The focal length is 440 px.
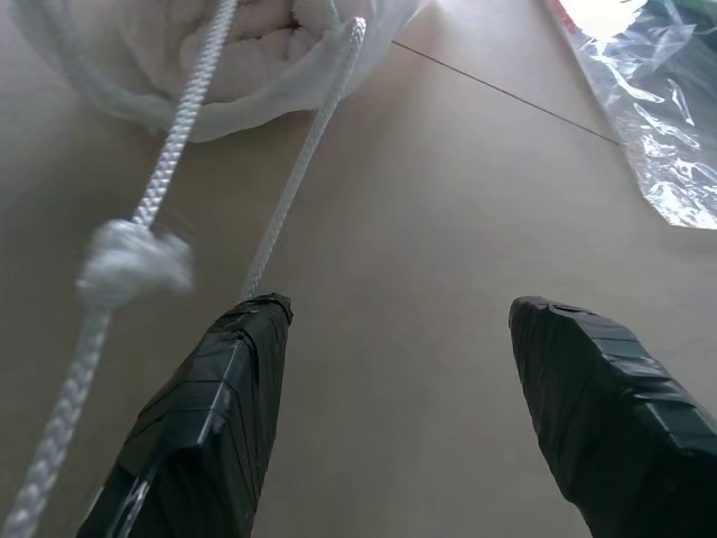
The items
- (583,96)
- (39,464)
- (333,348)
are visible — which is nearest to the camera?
(39,464)

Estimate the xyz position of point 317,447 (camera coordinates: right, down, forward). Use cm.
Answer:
(-0.8, 3.9, 9.5)

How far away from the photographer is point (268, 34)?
0.445 feet

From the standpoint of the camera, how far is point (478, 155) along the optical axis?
177 mm

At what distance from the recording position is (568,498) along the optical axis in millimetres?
73

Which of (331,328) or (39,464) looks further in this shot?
(331,328)

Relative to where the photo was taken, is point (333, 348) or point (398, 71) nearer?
point (333, 348)

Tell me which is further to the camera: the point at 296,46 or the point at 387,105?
the point at 387,105

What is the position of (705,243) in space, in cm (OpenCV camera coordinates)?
(13.5, -1.0, 16.7)

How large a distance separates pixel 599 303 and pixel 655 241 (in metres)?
0.045

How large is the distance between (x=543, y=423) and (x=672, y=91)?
212 millimetres

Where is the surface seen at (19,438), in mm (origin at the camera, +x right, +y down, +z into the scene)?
(-63, 32, 82)

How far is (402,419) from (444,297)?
42 mm

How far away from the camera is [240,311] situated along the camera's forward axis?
0.271 feet

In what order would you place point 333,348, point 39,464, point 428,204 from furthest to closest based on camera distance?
1. point 428,204
2. point 333,348
3. point 39,464

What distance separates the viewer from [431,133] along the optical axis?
178 mm

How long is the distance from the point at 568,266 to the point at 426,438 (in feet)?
0.275

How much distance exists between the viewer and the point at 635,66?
0.219 metres

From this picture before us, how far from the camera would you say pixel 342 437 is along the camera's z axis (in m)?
0.098

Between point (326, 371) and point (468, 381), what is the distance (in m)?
0.037

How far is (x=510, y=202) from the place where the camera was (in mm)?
164

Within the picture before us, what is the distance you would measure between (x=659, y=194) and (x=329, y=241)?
0.141m

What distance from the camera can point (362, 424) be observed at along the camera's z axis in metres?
0.101
